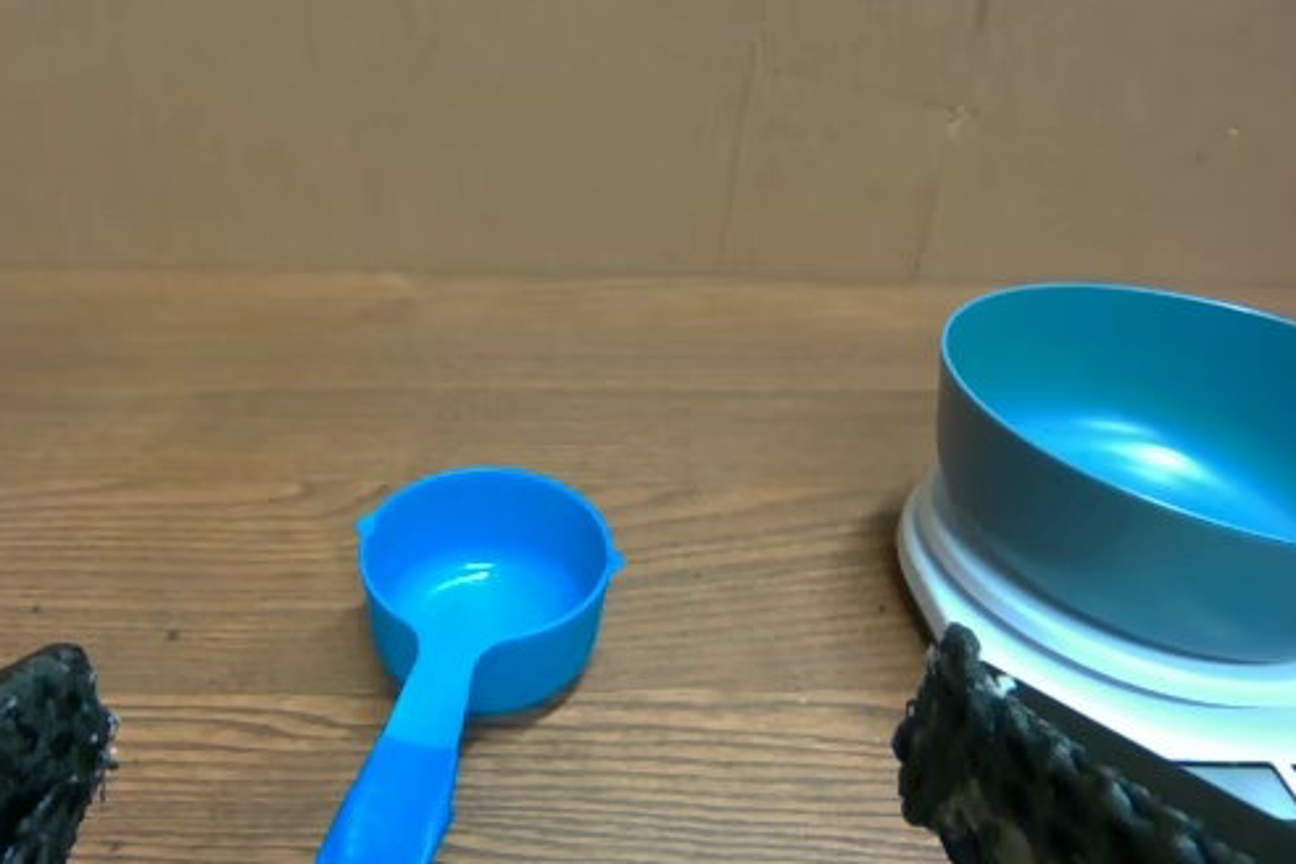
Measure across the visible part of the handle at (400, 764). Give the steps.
Physical size ≈ 2.4 cm
Edge pixels: (372, 750), (452, 790)
Size in pixels = √((452 - 372)² + (790 - 750)²) = 89 px
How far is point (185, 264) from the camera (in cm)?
61.1
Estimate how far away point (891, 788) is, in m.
0.269
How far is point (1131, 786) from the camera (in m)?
0.066
